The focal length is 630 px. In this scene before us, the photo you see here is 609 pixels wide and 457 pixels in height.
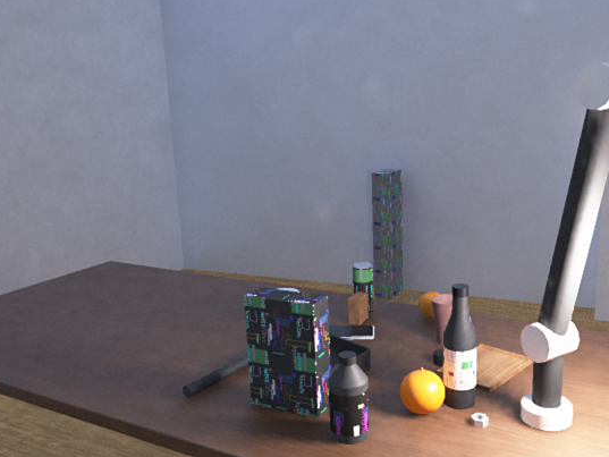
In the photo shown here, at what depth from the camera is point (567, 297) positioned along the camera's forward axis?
3.274ft

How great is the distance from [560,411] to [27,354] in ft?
3.909

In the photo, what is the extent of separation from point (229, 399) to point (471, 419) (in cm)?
46.6

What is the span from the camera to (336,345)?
141.4 centimetres

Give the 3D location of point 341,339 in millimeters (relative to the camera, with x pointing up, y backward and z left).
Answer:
(-249, -1396, -85)

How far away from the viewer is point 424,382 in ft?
3.649

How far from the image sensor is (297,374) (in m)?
1.149

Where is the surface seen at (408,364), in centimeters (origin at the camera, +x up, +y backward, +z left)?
(-29.6, -134.8, -22.8)

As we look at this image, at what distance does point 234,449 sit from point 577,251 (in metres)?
0.653

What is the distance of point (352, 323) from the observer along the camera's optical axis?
5.239 feet

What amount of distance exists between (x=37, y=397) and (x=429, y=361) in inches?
32.27

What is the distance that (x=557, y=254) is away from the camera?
988 millimetres

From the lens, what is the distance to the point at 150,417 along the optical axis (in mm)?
1189

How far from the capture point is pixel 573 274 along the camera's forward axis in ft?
3.220

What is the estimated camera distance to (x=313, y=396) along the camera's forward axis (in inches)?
44.97

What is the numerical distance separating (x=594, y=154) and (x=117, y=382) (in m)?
1.030

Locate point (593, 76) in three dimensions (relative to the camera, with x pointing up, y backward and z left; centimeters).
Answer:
(21.8, -87.2, -41.4)
